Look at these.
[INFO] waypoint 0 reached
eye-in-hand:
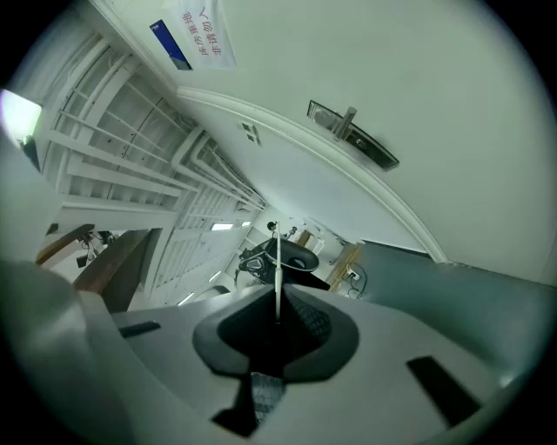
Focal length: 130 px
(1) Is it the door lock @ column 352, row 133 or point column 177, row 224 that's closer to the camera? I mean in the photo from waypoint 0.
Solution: door lock @ column 352, row 133
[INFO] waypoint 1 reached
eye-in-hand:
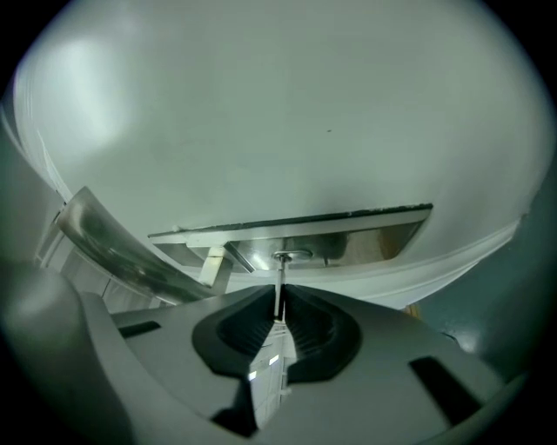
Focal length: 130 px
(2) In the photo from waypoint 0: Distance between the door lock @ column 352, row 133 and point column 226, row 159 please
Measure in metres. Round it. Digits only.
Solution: 2.0
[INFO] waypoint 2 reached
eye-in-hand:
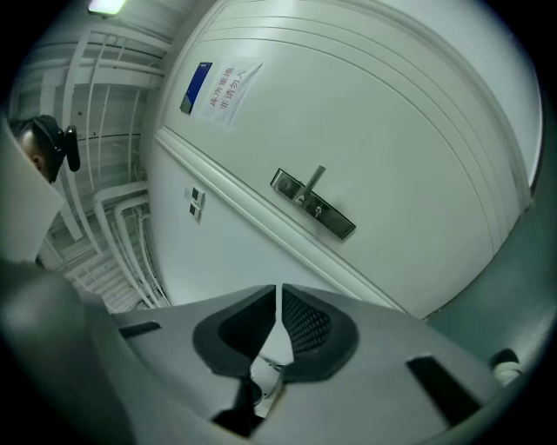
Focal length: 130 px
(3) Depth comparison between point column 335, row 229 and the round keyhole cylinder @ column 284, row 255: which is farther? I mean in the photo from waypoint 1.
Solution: round keyhole cylinder @ column 284, row 255
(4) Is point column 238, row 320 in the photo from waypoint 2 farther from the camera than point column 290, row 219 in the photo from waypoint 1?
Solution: no
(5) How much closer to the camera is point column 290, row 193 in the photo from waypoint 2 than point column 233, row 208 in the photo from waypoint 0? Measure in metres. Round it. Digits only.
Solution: 3.1
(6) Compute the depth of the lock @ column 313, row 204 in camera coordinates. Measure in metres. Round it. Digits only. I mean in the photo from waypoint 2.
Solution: 0.4
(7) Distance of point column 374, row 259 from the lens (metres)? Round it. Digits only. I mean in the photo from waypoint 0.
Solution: 1.1
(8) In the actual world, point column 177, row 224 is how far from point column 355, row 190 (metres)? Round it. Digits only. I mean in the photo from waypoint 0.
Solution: 2.2
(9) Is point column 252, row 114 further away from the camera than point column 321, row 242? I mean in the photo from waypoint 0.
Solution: no
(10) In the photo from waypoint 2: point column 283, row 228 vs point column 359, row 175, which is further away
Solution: point column 283, row 228
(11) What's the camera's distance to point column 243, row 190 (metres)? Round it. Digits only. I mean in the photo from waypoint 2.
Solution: 0.5
